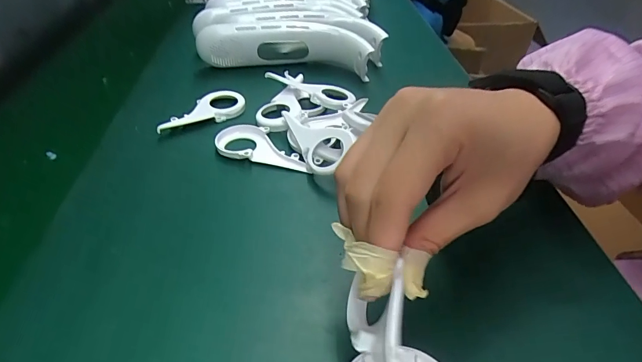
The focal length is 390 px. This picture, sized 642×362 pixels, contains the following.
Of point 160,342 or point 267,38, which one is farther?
point 267,38

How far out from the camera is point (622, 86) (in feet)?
0.72

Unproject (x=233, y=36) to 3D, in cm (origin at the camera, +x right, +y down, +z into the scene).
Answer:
(-10.0, -16.5, 45.0)

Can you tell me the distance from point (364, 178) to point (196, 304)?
24.3cm

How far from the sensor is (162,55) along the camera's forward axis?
514mm

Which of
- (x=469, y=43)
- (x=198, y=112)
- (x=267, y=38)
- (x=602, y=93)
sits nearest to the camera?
(x=602, y=93)

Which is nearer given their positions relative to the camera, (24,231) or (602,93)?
(602,93)

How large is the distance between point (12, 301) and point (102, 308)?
0.235 ft

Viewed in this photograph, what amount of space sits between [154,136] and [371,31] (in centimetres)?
28.1

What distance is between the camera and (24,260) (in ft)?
1.12

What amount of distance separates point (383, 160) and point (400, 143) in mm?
11

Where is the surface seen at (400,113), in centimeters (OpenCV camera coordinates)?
(3.6, -3.0, 17.7)

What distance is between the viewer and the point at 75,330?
0.34m

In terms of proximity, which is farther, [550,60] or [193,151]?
[193,151]

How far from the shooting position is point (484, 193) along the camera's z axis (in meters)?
0.18

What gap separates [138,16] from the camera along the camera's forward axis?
0.59 metres

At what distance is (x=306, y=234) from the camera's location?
327 millimetres

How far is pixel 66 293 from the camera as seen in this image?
0.34 m

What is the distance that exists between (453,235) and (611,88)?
13.1cm

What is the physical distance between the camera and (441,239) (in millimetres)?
186

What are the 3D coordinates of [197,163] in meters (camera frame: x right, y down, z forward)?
(-0.109, -0.015, 0.346)

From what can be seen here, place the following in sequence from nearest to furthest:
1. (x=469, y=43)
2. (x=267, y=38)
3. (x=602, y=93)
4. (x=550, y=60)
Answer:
(x=602, y=93)
(x=550, y=60)
(x=267, y=38)
(x=469, y=43)

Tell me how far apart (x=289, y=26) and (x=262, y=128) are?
16.4cm
